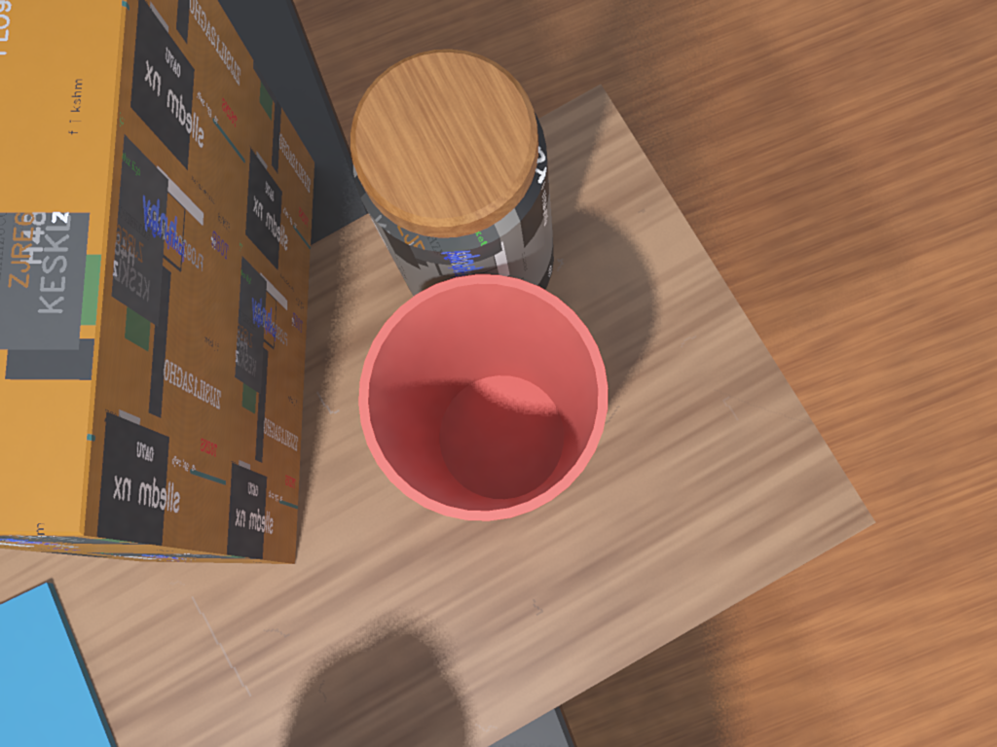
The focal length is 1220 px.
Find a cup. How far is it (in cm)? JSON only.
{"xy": [483, 397], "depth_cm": 48.6}
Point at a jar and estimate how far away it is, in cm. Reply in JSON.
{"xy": [455, 170], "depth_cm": 36.3}
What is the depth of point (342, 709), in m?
0.471
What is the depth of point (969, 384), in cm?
116.6
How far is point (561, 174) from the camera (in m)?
0.506
